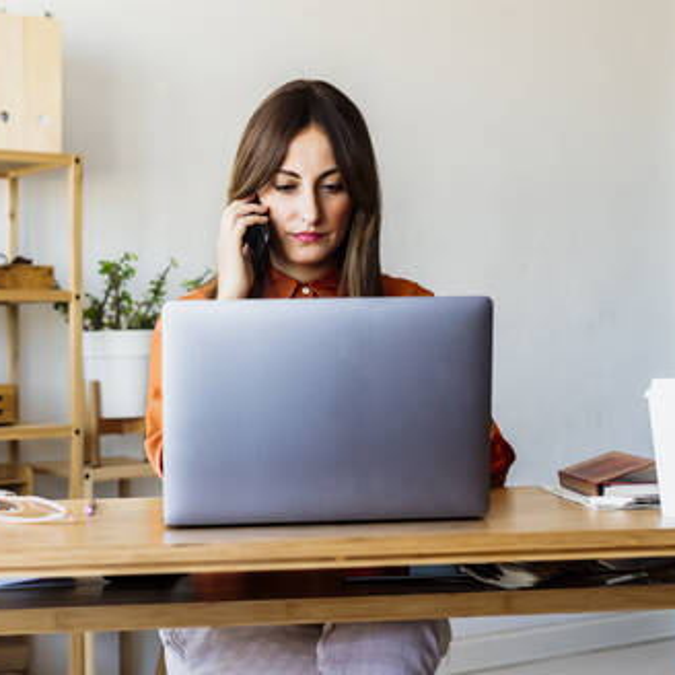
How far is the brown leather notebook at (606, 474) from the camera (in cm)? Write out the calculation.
Opposite edges: (559, 484), (653, 462)
True size ≈ 12.3 cm
Apparent size = √((653 - 559)² + (484 - 462)²) = 97 px
Focal length ≈ 1130 px
Distance from the camera = focal length · true size / apparent size = 1130 · 12.3 / 97 = 143.3 cm
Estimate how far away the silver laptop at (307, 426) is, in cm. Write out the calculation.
Opposite edges: (160, 414), (491, 414)
True size ≈ 33.1 cm
Apparent size = 491 - 160 = 331 px
Distance from the camera = focal length · true size / apparent size = 1130 · 33.1 / 331 = 113.0 cm
